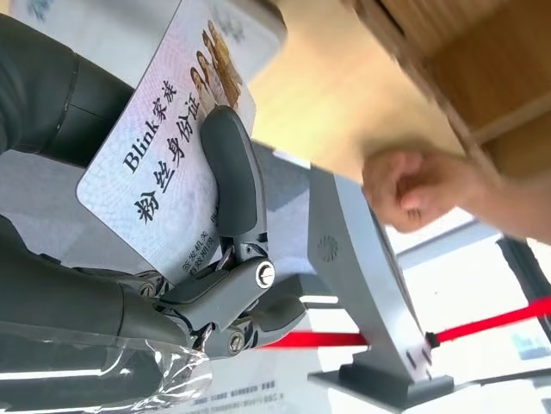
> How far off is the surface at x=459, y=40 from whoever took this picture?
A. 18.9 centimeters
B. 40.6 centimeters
A.
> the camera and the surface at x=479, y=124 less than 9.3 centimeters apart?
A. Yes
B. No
B.
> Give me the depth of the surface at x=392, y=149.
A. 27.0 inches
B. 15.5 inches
B.
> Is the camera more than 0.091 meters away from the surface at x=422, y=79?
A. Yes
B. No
A.
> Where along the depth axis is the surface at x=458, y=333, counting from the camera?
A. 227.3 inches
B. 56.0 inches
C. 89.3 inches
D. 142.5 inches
B.
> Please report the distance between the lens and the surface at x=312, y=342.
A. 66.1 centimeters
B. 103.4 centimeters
B.
